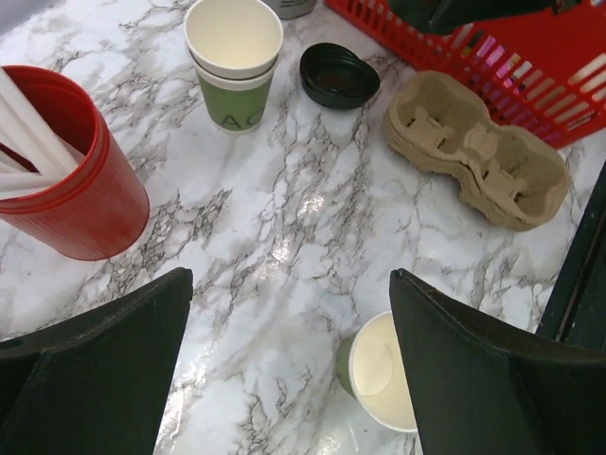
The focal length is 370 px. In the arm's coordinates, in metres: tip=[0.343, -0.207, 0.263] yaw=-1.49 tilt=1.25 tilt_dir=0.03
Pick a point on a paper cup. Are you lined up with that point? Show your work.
Paper cup: at (234, 37)
Spot straight below the gripper: (267, 338)
Error right in the picture ~ -0.044 m
Error up in the picture ~ 0.250 m
Picture right, in the arm's axes = (cos(yaw), sin(yaw)) = (cos(-1.49), sin(-1.49)) = (0.081, -0.997)
Picture up, in the arm's axes = (-sin(yaw), cos(yaw)) = (0.997, 0.081)
Move = error right * picture right + error up * picture up = -0.044 * (0.081, -0.997) + 0.250 * (0.997, 0.081) = (0.246, 0.064) m
New position = tip + move = (0.343, -0.207) + (0.246, 0.064) = (0.589, -0.143) m
Length of the move = sqrt(0.246**2 + 0.064**2) = 0.254 m
Lined up (within 0.02 m)? 0.254 >= 0.02, so no
